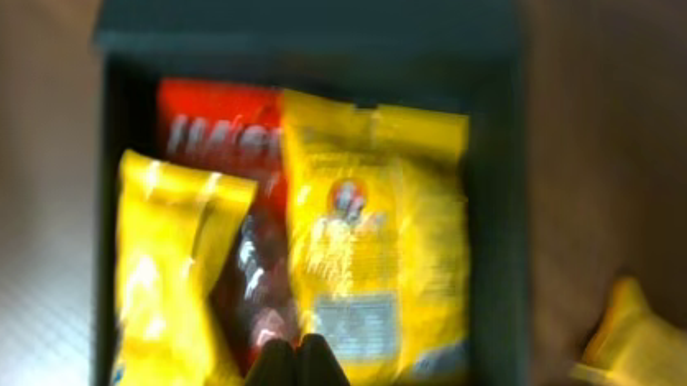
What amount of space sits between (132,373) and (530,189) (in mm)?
246

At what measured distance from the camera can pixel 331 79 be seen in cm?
27.3

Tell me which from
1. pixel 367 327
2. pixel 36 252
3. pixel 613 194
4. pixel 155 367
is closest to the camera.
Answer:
pixel 155 367

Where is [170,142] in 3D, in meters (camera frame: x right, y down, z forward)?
(-0.090, -0.026, 0.269)

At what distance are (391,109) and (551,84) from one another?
109 mm

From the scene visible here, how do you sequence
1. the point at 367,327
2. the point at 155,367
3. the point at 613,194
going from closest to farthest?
the point at 155,367
the point at 367,327
the point at 613,194

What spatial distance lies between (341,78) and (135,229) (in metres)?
0.125

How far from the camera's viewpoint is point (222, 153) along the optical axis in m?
0.270

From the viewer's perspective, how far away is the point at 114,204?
0.791 ft

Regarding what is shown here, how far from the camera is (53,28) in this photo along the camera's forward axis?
0.993 ft

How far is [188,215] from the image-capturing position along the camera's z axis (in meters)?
0.240

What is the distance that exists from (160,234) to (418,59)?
0.470 feet

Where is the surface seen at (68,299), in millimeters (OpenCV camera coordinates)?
(-161, 63, 299)

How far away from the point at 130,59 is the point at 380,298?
167 mm

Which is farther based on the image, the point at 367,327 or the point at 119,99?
the point at 367,327

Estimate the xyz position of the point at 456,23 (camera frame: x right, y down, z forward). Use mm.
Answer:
(52, -79, 252)

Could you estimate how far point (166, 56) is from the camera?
24.5 cm

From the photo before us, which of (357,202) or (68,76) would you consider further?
(68,76)

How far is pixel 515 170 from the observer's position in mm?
254

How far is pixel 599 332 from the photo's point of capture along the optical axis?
32.5 cm

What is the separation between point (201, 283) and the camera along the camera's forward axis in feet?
0.783

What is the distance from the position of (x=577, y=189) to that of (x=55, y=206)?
31.4cm

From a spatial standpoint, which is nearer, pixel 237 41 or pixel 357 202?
pixel 237 41
